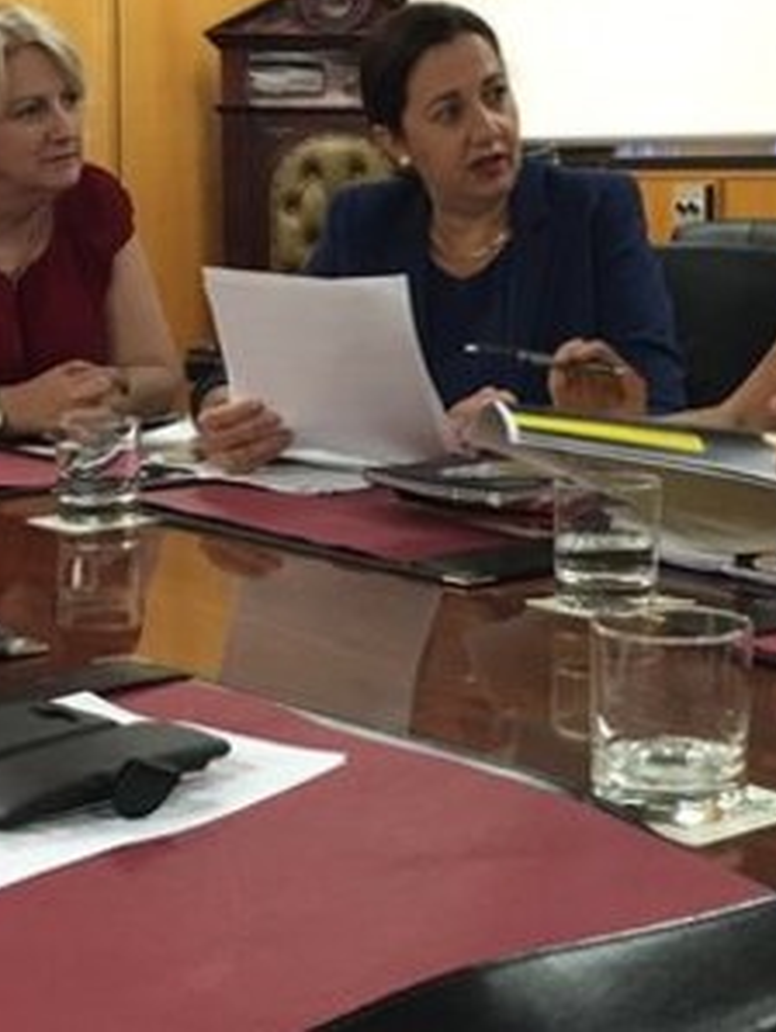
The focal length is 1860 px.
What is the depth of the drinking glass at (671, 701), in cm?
94.4
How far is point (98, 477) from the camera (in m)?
1.756
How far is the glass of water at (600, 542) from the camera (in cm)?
141.9
